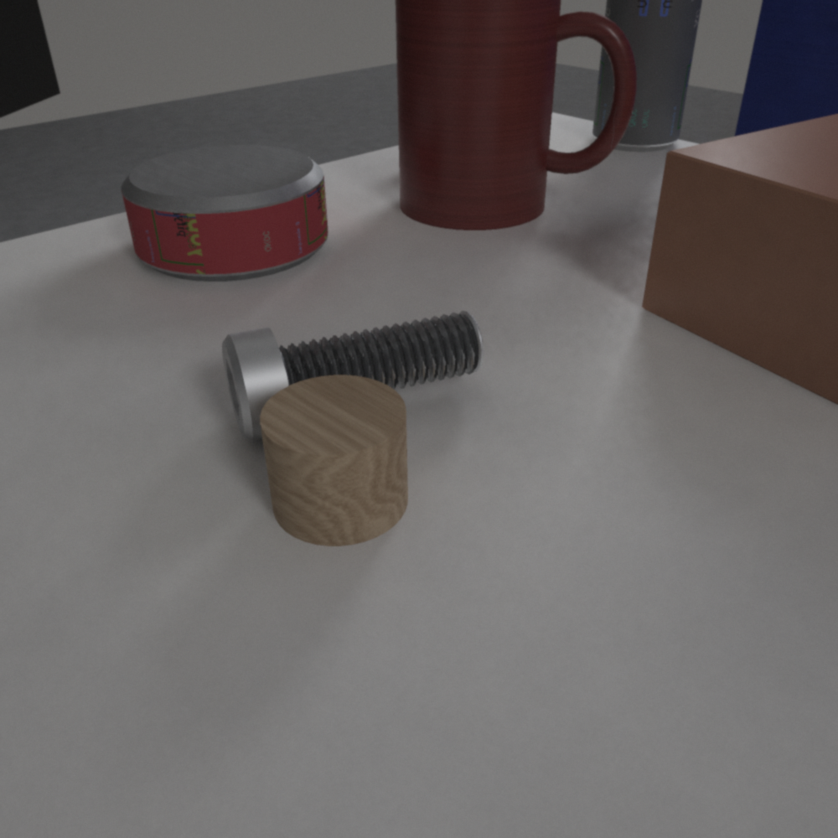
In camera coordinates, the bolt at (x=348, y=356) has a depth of 22.5 centimeters.
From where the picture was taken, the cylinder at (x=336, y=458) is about 17.8 centimeters away.
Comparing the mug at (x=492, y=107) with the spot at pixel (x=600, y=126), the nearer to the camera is the mug at (x=492, y=107).
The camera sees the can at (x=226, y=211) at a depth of 30.5 centimeters.
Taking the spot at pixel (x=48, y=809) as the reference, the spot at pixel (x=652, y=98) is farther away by 32.1 centimeters.
